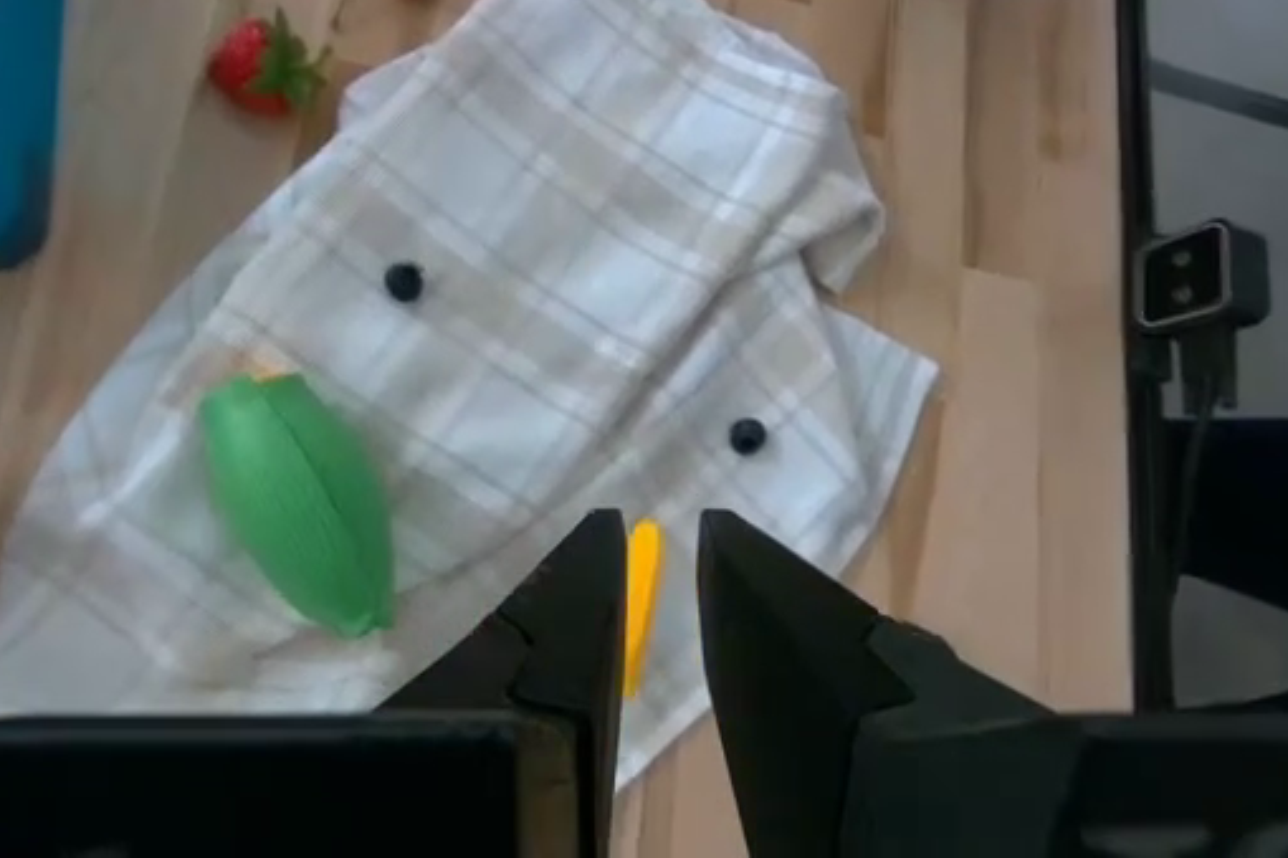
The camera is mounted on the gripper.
The real-world width of the green pod is close to 4.5 cm.
The longest side of the green pod is approximately 8.9 cm.
The estimated depth of the strawberry at pixel (x=266, y=74) from the camera is 31.3 cm.
The cloth at pixel (x=598, y=158) lies at a distance from the green pod at pixel (x=299, y=494) of about 18.5 cm.
For the green pod versus the cloth, closer to the camera is the green pod.
